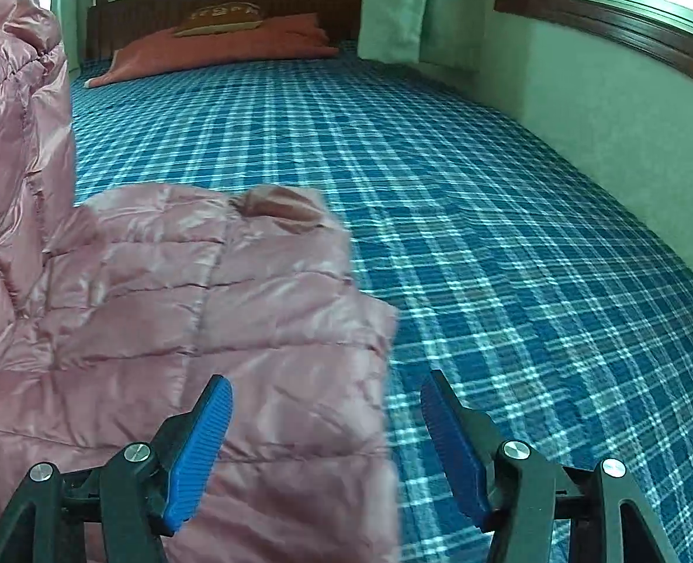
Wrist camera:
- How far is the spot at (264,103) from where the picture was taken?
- I'd say 60.5cm.
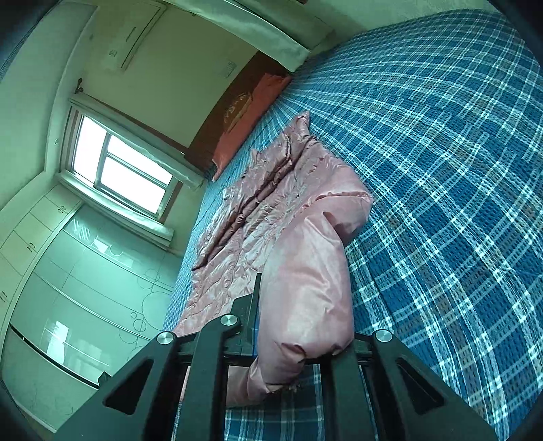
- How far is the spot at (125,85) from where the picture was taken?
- I'd say 138.3cm.
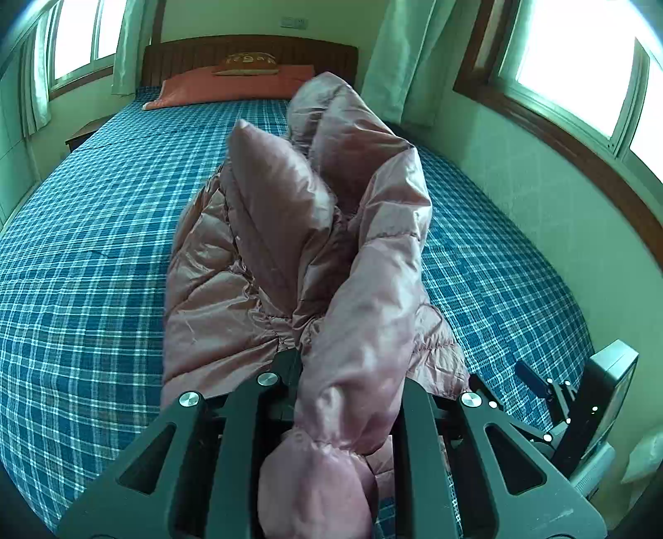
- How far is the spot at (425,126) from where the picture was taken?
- I'd say 88.6cm.
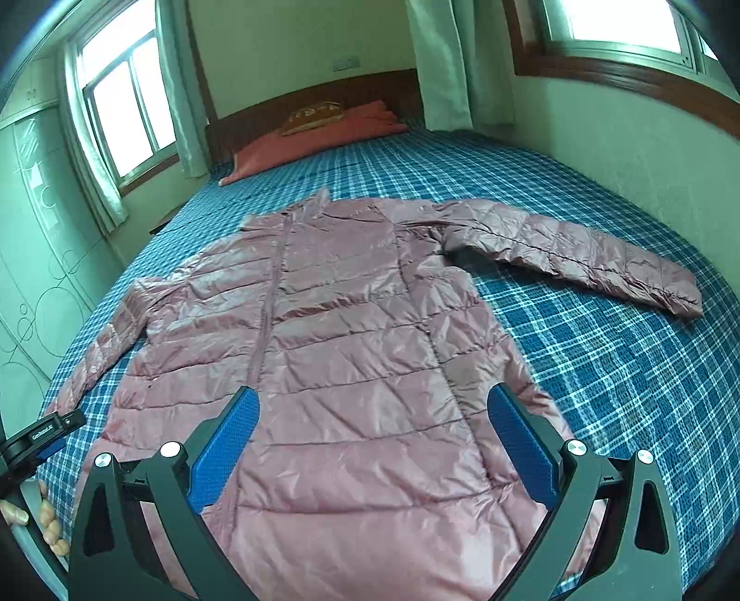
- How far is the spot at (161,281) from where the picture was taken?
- I'd say 44.4cm.
